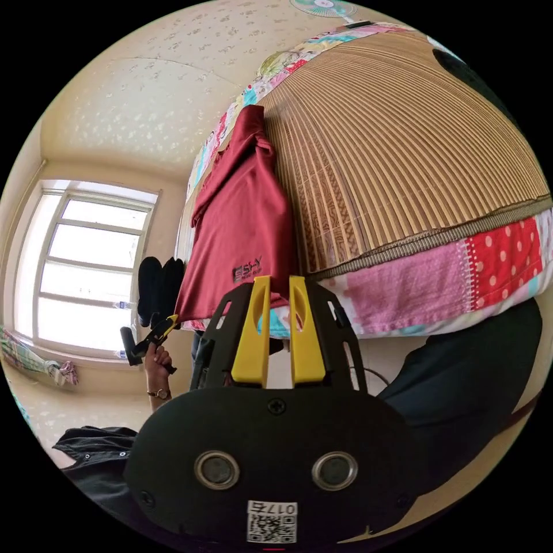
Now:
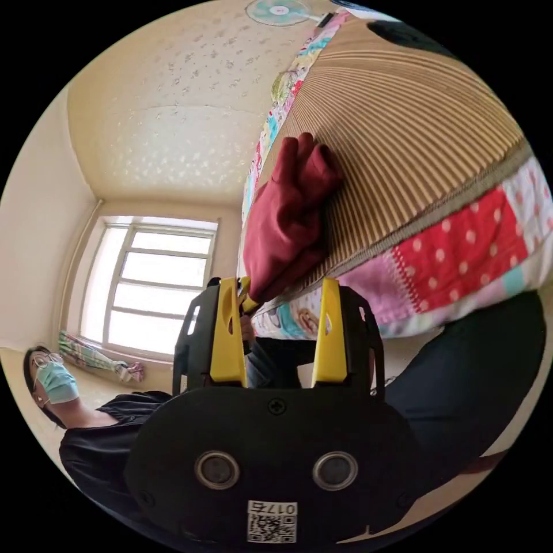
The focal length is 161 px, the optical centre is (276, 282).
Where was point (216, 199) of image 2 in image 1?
[162, 168]
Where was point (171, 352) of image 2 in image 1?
[105, 347]
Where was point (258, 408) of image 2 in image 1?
on the gripper
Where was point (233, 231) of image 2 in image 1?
[174, 206]
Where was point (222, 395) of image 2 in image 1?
on the gripper
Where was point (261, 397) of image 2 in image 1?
on the gripper
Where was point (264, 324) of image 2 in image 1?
hidden
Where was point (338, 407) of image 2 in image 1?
on the gripper
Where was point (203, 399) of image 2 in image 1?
on the gripper
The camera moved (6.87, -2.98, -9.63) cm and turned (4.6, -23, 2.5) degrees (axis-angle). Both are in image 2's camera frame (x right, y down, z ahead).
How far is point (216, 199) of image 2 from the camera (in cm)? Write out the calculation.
Same point in image 1: (162, 168)
Lens distortion: too large to triangulate
Estimated depth ≈ 193.3 cm
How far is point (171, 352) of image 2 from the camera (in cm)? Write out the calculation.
Same point in image 1: (105, 347)
Lens distortion: too large to triangulate
Estimated depth ≈ 158.0 cm
